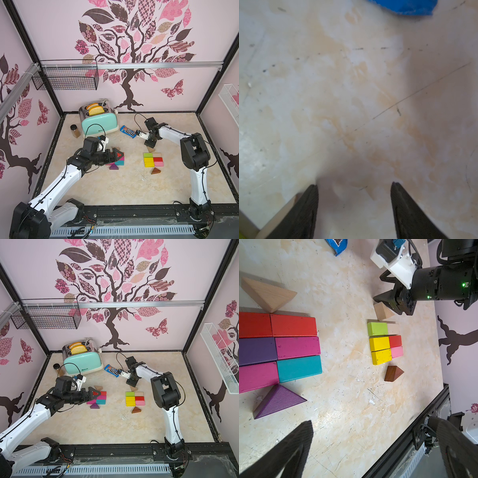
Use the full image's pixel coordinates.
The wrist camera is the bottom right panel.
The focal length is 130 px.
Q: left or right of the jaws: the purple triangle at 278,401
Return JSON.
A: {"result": "left"}
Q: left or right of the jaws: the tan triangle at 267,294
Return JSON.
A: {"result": "left"}
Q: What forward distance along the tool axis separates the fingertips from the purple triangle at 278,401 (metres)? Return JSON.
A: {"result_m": 0.060}
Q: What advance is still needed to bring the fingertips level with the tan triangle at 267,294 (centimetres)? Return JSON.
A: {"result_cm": 11.4}
